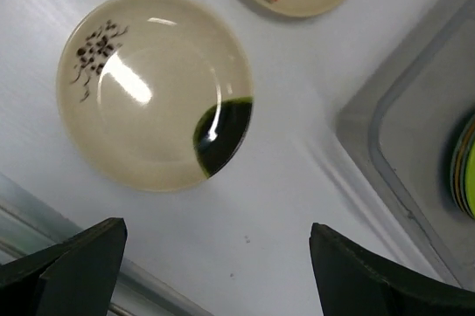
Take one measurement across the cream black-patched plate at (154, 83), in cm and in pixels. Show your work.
Real size: about 15.2 cm
Edges: (57, 91), (252, 91)
Size in the image = 252 - 57 = 195 px
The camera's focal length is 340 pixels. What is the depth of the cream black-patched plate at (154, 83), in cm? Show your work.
Distance = focal length * real size / size in the image = 340 * 15.2 / 195 = 26.5 cm
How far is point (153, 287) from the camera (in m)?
0.324
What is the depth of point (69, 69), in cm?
24.8
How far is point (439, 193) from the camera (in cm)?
41.9
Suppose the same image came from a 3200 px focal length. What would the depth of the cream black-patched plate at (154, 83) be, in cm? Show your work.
Distance = focal length * real size / size in the image = 3200 * 15.2 / 195 = 249.4 cm
